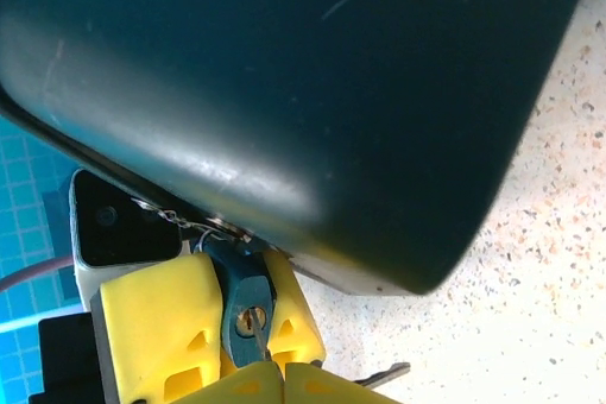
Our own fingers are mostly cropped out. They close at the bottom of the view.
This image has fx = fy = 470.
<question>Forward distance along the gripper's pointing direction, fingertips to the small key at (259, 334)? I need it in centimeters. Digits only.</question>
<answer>2.4</answer>
